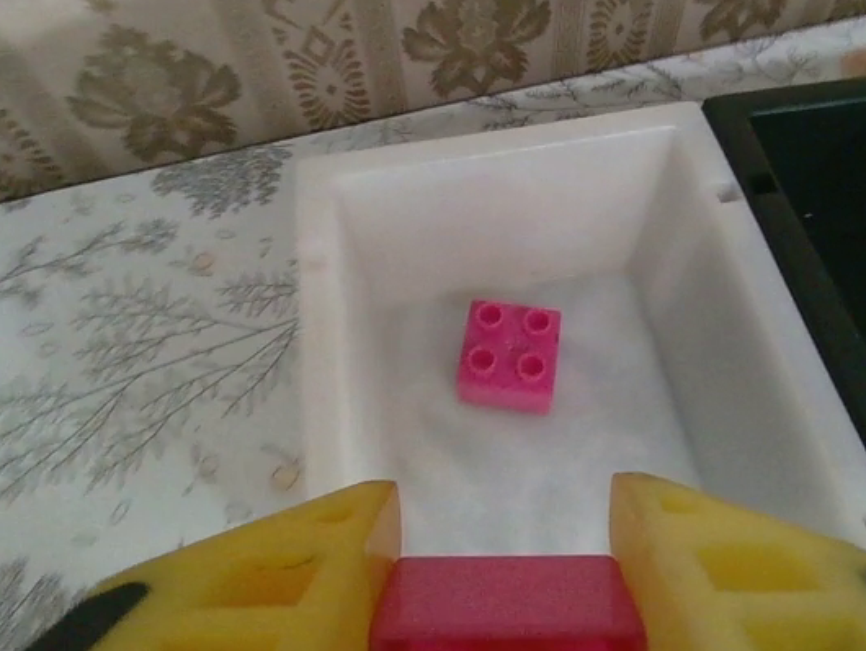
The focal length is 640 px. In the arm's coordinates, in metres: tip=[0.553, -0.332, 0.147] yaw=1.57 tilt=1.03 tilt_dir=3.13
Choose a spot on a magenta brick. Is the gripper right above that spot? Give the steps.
Magenta brick: pixel (508, 612)
Going straight down, the gripper lands at: (500, 600)
Offset right in the image ≈ 0.000 m
Offset up in the image ≈ -0.015 m
Image right, in the arm's axes = (cos(yaw), sin(yaw)) = (cos(1.57), sin(1.57)) = (0.001, 1.000)
Image up, in the arm's axes = (-sin(yaw), cos(yaw)) = (-1.000, 0.001)
Move = offset right * image right + offset up * image up = 0.000 * (0.001, 1.000) + (-0.015) * (-1.000, 0.001) = (0.015, 0.000) m
New position = tip + move = (0.553, -0.332) + (0.015, 0.000) = (0.568, -0.332) m
Distance to move = sqrt(0.015^2 + 0.000^2) = 0.015 m
Lined up (within 0.02 m)? 0.015 < 0.02, so yes
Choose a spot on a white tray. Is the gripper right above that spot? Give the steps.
White tray: pixel (335, 311)
Going straight down, the gripper lands at: (500, 600)
Offset right in the image ≈ -0.040 m
Offset up in the image ≈ 0.057 m
Image right, in the arm's axes = (cos(yaw), sin(yaw)) = (cos(1.57), sin(1.57)) = (0.001, 1.000)
Image up, in the arm's axes = (-sin(yaw), cos(yaw)) = (-1.000, 0.001)
Move = offset right * image right + offset up * image up = -0.040 * (0.001, 1.000) + 0.057 * (-1.000, 0.001) = (-0.057, -0.040) m
New position = tip + move = (0.553, -0.332) + (-0.057, -0.040) = (0.496, -0.372) m
Distance to move = sqrt((-0.057)^2 + (-0.040)^2) = 0.070 m
Lined up (within 0.02 m)? 0.070 >= 0.02, so no
